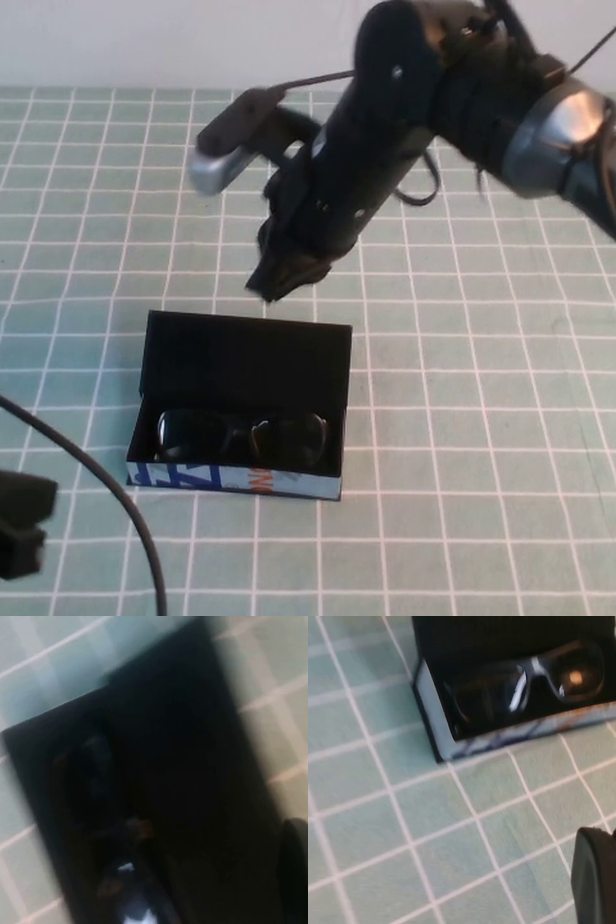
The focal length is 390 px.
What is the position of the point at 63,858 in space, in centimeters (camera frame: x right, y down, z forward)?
(-5.1, 5.0, 22.1)

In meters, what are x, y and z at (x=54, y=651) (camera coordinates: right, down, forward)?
(-0.064, -0.077, 0.258)

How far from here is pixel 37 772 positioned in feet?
0.73

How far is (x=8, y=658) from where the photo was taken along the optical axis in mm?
263

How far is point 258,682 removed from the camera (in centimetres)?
26.4

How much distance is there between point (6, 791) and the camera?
25.2 centimetres

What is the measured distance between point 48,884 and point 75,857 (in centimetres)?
3.8

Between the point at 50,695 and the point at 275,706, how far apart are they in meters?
0.15

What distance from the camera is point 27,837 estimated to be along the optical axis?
9.70 inches

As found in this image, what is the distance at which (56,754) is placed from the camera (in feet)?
0.73

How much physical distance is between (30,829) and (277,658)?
0.645 feet

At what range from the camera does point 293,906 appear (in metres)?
0.07

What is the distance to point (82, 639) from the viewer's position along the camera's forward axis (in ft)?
0.84

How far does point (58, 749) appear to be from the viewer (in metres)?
0.22

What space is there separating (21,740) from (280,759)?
0.16 meters

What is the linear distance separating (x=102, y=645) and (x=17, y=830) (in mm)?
129

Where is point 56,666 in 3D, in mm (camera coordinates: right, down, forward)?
(-63, -67, 257)

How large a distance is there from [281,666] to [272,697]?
2.1cm
